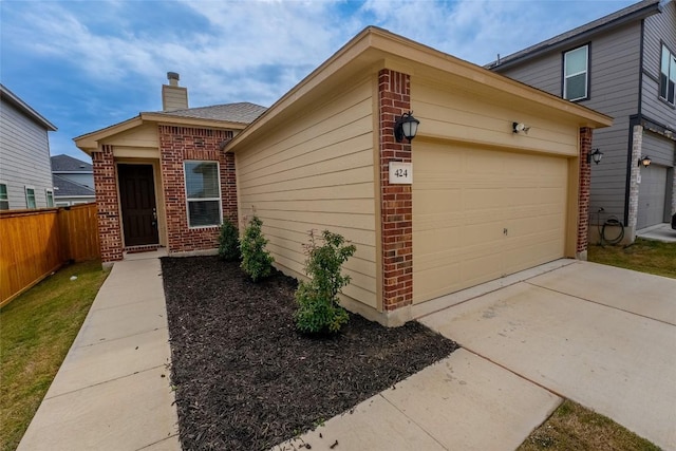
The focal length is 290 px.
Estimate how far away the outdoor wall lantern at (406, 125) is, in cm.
321.3
